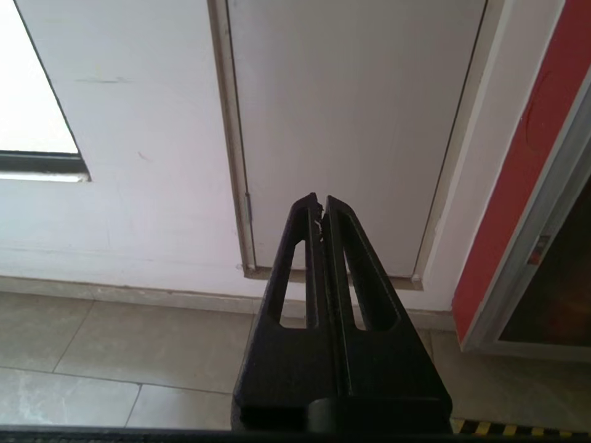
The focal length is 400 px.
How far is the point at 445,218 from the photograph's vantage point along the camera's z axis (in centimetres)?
106.6

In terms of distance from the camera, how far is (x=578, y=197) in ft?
2.504

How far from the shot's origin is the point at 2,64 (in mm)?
993

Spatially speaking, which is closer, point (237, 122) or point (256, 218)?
point (237, 122)

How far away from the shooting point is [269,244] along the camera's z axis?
1242 mm

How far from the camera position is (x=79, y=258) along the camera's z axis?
1341 millimetres

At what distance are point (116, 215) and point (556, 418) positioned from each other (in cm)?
139.9

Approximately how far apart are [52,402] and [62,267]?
1.467 ft

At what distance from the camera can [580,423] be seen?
3.676 feet

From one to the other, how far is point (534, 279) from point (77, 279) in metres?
1.424

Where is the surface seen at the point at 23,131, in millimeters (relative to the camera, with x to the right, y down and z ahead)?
(-780, -257, 1121)

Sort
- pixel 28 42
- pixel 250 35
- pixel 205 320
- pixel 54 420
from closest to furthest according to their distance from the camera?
pixel 250 35 → pixel 28 42 → pixel 54 420 → pixel 205 320

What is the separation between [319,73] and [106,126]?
543mm

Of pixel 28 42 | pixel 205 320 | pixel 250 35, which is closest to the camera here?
pixel 250 35

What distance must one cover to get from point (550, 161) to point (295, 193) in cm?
59.1

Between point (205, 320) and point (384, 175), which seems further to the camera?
point (205, 320)

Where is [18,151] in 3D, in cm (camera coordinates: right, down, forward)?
(-82.5, -20.8, 116.4)

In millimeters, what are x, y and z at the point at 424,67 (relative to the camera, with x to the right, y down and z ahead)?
(271, -325, 850)

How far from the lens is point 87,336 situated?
1348mm

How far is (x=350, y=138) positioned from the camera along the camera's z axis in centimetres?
97.6

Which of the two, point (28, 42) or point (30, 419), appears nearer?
point (28, 42)

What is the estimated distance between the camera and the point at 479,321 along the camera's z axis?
1035mm

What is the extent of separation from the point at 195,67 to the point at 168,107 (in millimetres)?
125
